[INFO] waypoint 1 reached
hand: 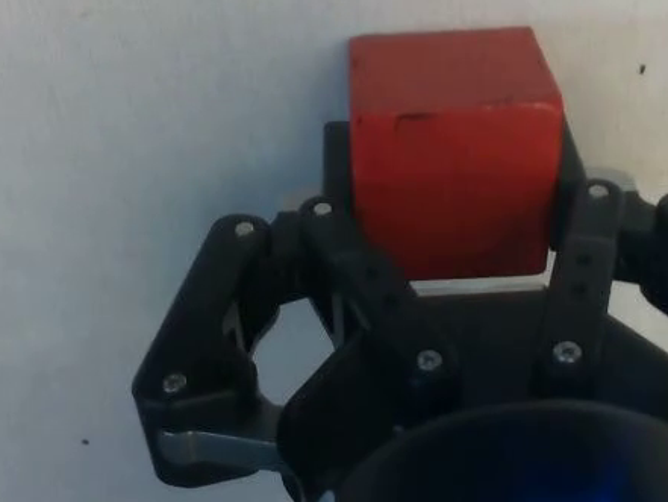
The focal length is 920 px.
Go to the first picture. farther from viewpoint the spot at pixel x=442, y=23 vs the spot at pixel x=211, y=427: The spot at pixel x=442, y=23.
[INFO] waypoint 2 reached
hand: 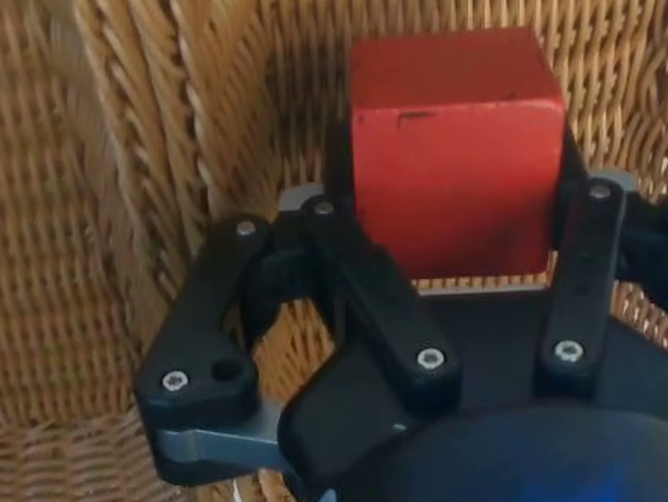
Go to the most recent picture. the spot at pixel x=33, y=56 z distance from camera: 289 millimeters.
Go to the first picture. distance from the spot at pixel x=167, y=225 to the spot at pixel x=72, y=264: 37 millimeters.
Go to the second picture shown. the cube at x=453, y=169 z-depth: 186 millimeters.
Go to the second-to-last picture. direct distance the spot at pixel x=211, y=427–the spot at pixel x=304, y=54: 132 millimeters.
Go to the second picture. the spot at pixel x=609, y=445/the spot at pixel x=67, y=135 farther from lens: The spot at pixel x=67, y=135.
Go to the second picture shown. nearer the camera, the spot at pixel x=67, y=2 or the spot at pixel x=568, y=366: The spot at pixel x=568, y=366.
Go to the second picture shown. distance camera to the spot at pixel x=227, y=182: 265 millimeters.
